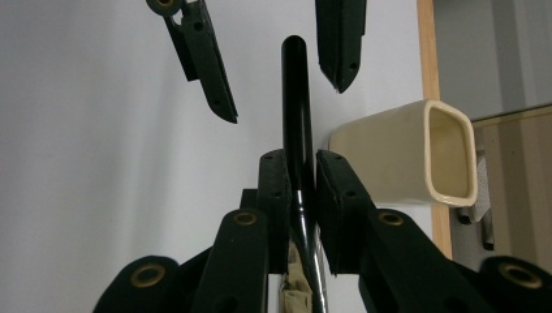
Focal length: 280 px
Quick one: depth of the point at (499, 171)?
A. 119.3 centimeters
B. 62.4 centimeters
A
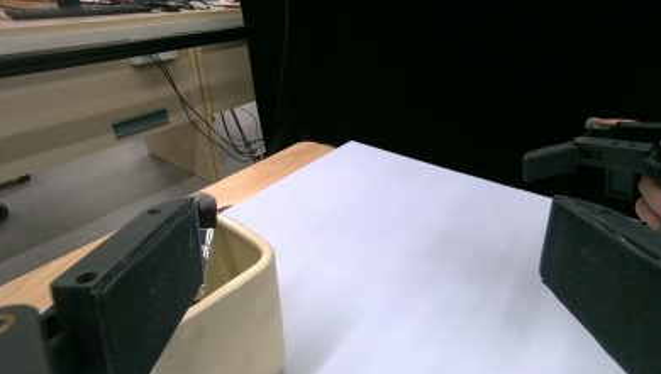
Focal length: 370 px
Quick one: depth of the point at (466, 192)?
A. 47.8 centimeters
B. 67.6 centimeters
A
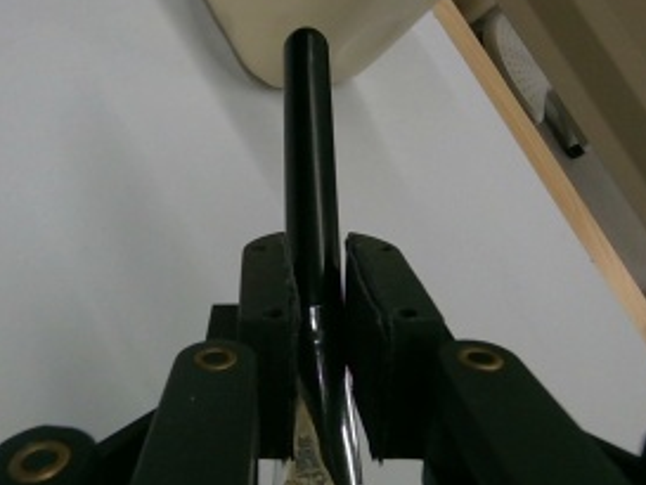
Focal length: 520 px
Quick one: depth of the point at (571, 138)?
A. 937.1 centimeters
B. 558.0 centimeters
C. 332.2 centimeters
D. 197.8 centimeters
D
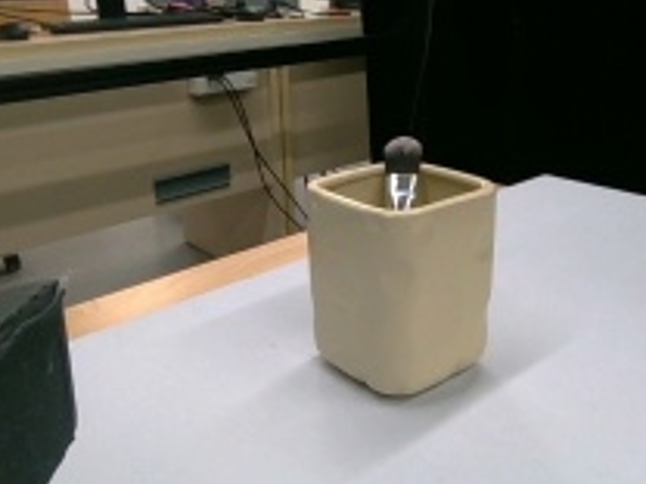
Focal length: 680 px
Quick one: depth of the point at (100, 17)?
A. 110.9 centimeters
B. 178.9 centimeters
B
